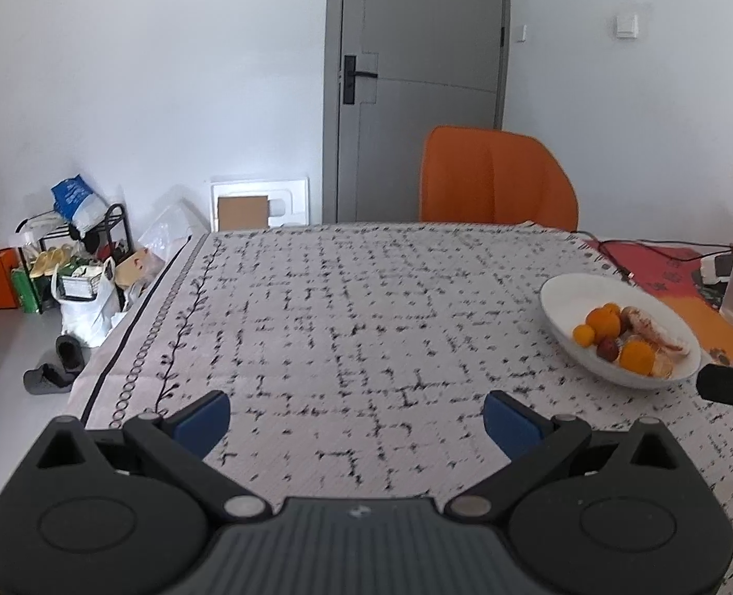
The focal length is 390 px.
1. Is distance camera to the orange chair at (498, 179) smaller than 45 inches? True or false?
True
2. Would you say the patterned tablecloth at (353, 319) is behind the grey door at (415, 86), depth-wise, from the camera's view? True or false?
False
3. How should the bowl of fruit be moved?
Keep it level so nothing rolls out.
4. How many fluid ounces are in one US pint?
16 US fluid ounces
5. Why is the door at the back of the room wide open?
It isn't; the door is closed.
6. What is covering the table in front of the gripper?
The table is covered with a pale cloth that has a dark pattern.
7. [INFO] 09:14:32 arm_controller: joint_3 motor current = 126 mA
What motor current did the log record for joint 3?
The log recorded a motor current of 126 mA for joint 3.
